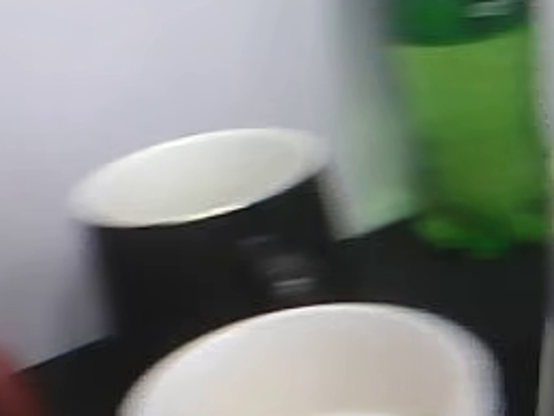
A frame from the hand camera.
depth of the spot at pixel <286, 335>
23.7 centimeters
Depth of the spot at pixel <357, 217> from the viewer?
47.7 centimeters
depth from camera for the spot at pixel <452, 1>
39.2 centimeters
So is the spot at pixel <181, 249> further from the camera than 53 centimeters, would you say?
no
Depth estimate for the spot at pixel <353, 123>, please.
46.8 centimeters
